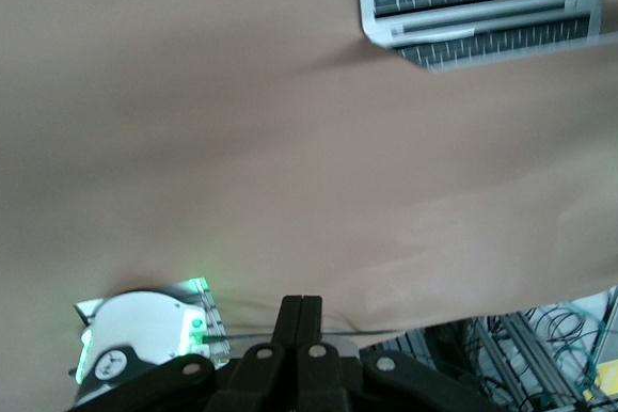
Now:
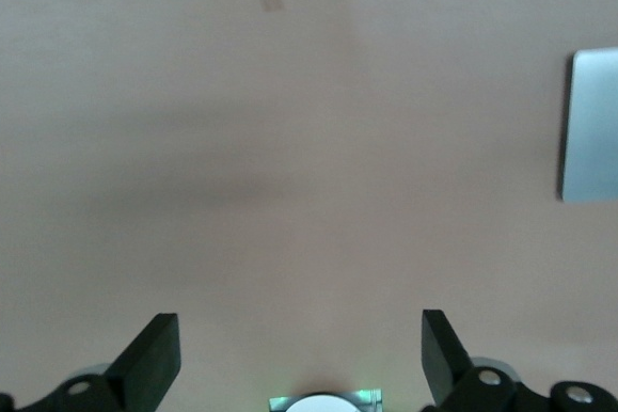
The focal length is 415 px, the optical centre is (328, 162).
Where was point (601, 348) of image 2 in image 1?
[438, 202]
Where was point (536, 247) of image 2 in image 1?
[348, 95]
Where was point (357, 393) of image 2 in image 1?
[180, 284]
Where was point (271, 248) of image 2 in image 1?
[9, 129]
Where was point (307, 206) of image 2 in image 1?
[36, 67]
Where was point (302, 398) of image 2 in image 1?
[121, 297]
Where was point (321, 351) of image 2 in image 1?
[124, 245]
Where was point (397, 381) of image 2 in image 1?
[224, 265]
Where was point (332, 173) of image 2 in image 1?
[53, 17]
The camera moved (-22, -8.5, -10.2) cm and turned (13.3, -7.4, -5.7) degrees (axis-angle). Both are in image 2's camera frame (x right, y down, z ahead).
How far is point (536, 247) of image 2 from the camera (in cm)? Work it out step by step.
In image 1: (348, 95)
Lens distortion: small
Corrected for the turn = (348, 95) rotated by (-13.3, 7.4, 5.7) degrees = (404, 197)
Shift in x = 404 - 536 = -132 px
Pixels from centre = 404 - 328 = 76 px
Depth = (focal length × move right - pixels from centre × move ahead) / shift = (415 × (-22) - 76 × (-10.2)) / (-132) = (-9130 - (-775.2)) / (-132) = -8354.8 / (-132) = 63.3 cm
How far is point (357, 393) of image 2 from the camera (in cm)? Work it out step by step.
In image 1: (180, 284)
Lens distortion: small
Corrected for the turn = (180, 284) rotated by (-13.3, 7.4, 5.7) degrees = (210, 376)
Shift in x = 210 - 357 = -147 px
Pixels from centre = 210 - 328 = -118 px
Depth = (focal length × move right - pixels from centre × move ahead) / shift = (415 × (-22) - (-118) × (-10.2)) / (-147) = (-9130 - 1203.6) / (-147) = -10333.6 / (-147) = 70.3 cm
